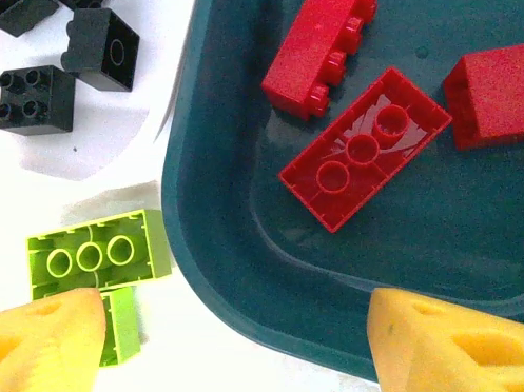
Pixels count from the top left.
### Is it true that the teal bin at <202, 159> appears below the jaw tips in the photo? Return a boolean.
False

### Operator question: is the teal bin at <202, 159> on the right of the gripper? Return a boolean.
False

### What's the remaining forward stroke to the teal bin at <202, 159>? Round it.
0.06 meters

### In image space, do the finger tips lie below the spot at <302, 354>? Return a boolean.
False

